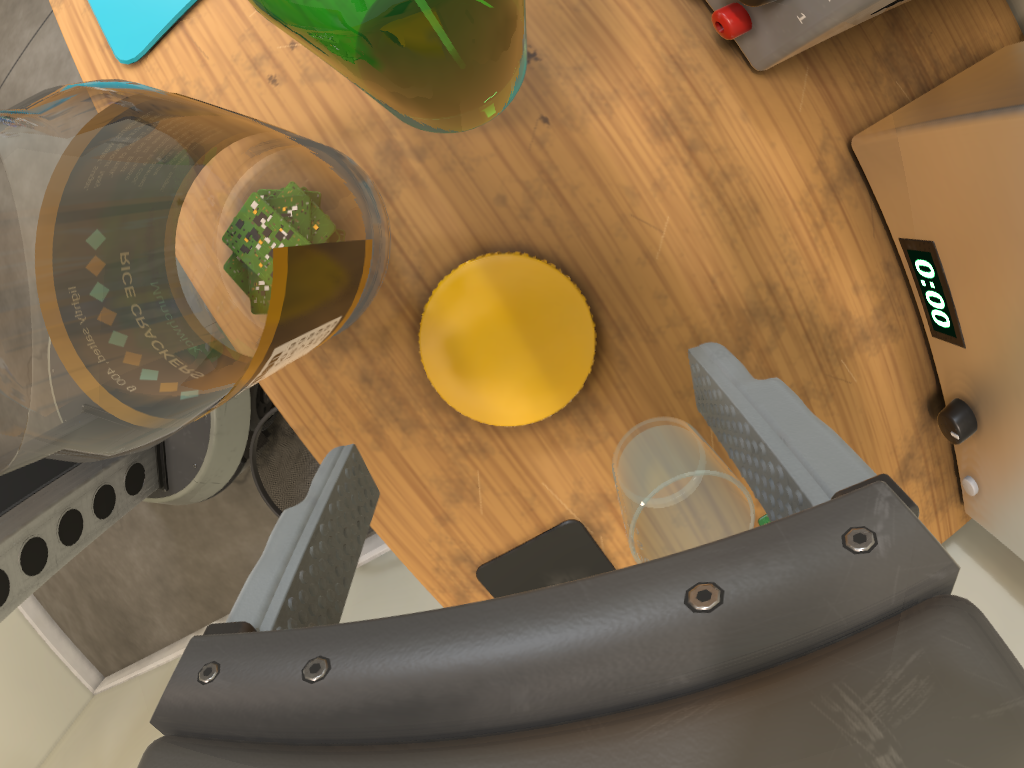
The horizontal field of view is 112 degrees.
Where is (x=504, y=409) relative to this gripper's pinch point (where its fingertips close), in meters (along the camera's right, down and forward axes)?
(-0.007, 0.000, 0.098)

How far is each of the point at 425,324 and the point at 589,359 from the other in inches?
3.06

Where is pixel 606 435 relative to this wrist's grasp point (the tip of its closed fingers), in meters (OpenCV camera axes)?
(0.045, 0.014, 0.117)

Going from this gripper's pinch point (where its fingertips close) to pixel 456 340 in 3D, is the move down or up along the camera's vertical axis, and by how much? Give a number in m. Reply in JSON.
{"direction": "up", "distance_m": 0.033}

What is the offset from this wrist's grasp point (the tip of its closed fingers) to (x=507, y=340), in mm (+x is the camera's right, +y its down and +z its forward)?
(-6, -32, 89)

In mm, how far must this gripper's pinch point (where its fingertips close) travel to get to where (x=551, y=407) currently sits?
98

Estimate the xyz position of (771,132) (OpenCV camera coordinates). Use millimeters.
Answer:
(130, -126, 221)

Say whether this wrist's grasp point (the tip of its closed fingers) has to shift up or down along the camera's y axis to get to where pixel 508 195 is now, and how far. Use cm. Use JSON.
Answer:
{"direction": "up", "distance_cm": 10.1}

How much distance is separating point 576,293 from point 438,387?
0.257 ft

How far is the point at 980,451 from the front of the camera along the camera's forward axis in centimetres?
22.1

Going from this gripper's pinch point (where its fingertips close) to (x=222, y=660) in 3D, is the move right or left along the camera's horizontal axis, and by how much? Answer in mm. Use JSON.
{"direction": "left", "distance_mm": 48}

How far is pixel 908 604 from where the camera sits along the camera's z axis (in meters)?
0.04

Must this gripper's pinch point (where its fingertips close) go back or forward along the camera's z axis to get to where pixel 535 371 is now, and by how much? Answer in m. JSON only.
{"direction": "forward", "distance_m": 0.092}

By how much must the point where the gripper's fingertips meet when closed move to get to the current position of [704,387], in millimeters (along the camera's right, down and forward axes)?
(48, -11, -18)

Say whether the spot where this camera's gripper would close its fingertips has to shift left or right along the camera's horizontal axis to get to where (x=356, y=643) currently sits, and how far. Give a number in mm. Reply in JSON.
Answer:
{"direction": "left", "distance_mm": 25}

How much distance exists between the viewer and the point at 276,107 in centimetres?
22.6

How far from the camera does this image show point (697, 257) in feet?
0.79

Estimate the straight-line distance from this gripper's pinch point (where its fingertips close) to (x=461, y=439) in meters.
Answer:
0.13

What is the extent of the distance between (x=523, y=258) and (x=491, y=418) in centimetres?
7.7

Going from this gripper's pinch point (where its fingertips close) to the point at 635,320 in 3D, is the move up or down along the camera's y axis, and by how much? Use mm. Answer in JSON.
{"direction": "up", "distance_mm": 44}
